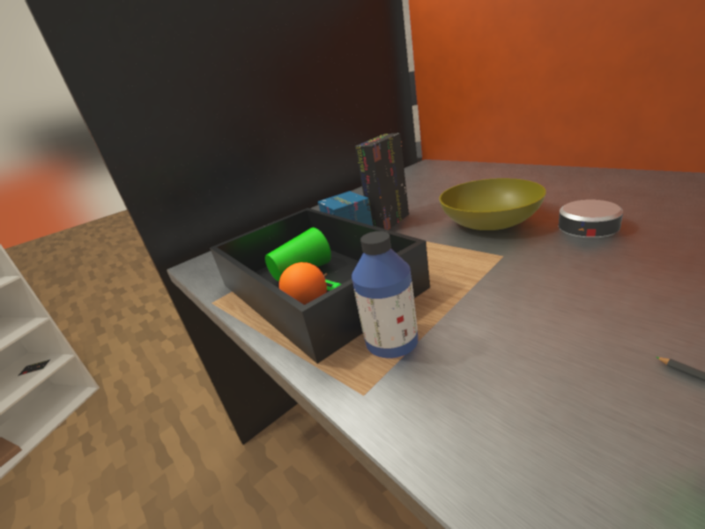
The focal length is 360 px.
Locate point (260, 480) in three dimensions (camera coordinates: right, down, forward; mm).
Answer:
(-243, 571, 957)

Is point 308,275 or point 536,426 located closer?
point 536,426

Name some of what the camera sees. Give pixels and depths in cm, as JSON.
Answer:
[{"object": "box", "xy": [383, 179], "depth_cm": 69.0}, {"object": "can", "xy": [590, 219], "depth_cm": 54.7}, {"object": "cup", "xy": [300, 252], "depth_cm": 58.3}, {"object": "bottle", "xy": [385, 298], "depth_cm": 37.1}]

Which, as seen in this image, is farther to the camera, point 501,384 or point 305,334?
point 305,334

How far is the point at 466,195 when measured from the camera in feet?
2.418

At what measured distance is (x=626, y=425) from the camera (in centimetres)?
29.4

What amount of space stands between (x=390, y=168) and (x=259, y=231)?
0.909 feet

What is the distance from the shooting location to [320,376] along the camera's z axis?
40.4 centimetres

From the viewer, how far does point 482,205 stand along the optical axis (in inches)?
28.67

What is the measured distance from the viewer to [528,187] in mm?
681

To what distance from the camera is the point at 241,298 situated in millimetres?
582

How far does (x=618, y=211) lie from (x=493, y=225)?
0.580 feet

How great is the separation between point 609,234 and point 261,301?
528mm

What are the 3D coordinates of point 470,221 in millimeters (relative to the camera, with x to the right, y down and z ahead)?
(200, -73, 616)

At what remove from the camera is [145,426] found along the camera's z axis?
1.197 m

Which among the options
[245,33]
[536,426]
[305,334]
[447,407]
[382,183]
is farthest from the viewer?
[245,33]

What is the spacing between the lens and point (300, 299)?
0.483 m

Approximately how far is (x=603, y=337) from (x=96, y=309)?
7.755 ft
